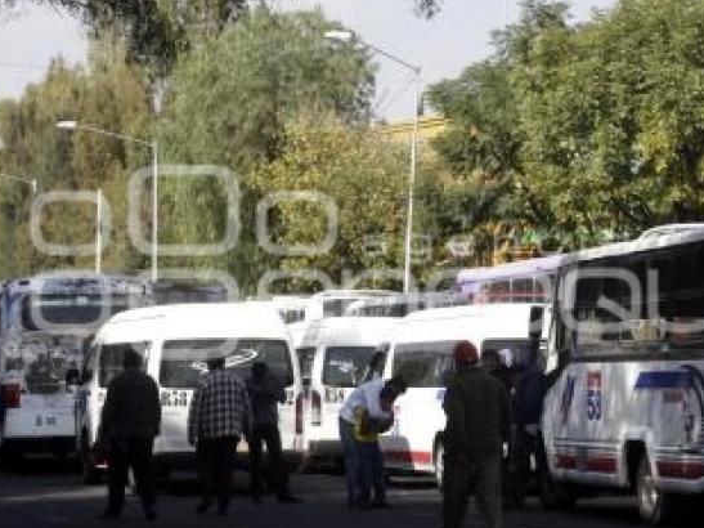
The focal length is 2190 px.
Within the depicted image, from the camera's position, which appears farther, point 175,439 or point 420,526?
point 175,439

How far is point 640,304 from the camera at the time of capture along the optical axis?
2162 centimetres

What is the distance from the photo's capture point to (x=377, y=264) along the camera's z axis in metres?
58.7

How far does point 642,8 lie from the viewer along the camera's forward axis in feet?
150

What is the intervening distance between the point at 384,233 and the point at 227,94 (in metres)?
9.36

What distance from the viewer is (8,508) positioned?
87.7ft

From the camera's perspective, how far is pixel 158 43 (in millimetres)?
18594

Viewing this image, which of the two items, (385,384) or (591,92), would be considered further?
(591,92)

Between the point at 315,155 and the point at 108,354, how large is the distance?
3016 cm

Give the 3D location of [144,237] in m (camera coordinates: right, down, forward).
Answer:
(-7.14, -0.91, 75.77)

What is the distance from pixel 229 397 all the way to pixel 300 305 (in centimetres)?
2176

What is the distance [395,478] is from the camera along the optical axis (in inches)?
1272

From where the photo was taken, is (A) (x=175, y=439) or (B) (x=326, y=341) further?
(B) (x=326, y=341)

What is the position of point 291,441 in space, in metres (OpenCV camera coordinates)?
(-0.78, 2.27, 28.23)

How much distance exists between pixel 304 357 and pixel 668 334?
59.1ft

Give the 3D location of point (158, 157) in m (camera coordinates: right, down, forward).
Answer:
(-5.94, -3.27, 67.62)

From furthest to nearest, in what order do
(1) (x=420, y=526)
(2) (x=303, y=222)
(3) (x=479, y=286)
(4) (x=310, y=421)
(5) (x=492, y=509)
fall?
(2) (x=303, y=222), (3) (x=479, y=286), (4) (x=310, y=421), (1) (x=420, y=526), (5) (x=492, y=509)

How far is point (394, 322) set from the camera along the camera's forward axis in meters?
35.3

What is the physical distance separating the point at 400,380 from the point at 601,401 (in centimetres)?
330

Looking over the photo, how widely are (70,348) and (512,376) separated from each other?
12941 mm

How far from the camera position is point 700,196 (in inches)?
1776

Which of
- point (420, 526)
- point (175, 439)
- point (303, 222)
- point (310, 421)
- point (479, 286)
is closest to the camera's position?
point (420, 526)

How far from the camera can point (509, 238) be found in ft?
177
